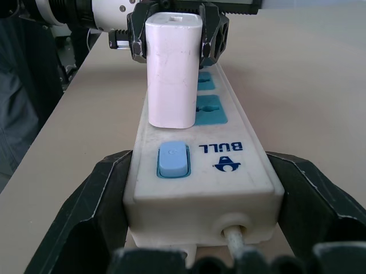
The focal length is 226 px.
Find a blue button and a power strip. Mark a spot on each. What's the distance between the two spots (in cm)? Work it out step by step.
Blue button: pixel (172, 158), depth ≈ 8.4 cm
Power strip: pixel (200, 172), depth ≈ 8.2 cm
Offset in the image plane ≈ 1.1 cm
Depth offset = 8.4 − 8.2 = 0.2 cm
Distance = √(offset in the image plane² + depth offset²) = √(1.1² + 0.2²) = 1.1 cm
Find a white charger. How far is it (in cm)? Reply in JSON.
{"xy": [170, 68], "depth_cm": 9.4}
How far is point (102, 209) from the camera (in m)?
0.060
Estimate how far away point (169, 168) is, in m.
0.080
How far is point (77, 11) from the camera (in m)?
0.220
